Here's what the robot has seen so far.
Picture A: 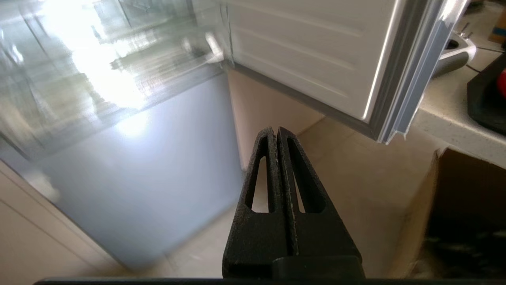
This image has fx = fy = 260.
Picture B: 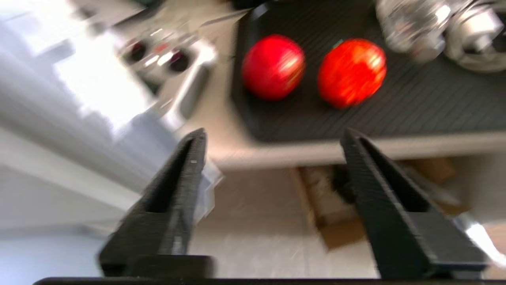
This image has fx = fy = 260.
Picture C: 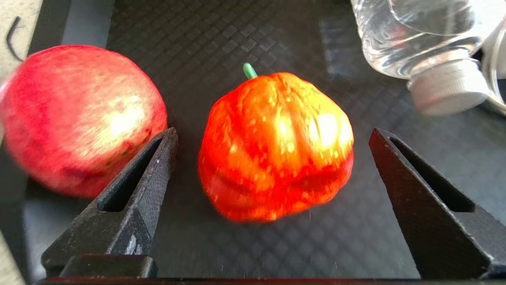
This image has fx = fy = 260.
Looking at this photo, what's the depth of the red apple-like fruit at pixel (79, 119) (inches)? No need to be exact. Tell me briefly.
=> 4 in, roughly.
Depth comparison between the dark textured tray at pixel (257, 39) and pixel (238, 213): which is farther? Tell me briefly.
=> Farther: the dark textured tray at pixel (257, 39)
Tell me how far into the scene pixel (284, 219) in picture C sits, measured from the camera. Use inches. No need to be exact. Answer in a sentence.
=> The depth is 6 in.
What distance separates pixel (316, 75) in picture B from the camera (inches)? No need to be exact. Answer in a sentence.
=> Pixel (316, 75) in picture B sits about 15 in away.
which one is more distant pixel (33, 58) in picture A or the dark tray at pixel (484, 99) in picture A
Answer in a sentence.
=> My answer is pixel (33, 58) in picture A.
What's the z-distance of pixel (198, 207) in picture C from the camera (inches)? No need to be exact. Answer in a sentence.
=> Its depth is about 6 in.
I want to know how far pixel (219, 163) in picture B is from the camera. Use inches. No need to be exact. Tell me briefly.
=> Approximately 15 in.
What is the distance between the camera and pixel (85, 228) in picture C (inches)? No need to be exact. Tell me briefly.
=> 3 in or so.
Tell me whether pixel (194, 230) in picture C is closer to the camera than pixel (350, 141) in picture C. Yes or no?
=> No
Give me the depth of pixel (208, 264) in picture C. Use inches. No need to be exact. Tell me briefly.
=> Depth: 6 in.
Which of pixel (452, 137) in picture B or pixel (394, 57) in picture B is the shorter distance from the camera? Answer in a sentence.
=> Pixel (452, 137) in picture B is closer.
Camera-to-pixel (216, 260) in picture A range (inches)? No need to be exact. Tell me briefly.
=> 43 in from the camera.
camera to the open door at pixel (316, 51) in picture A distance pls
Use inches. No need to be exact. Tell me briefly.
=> Looks like 18 in.
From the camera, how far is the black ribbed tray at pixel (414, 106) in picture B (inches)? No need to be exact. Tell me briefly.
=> Depth: 13 in.
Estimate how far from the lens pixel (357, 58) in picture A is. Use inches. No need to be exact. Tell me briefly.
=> Looks like 16 in.
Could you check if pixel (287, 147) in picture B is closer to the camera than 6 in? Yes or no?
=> No
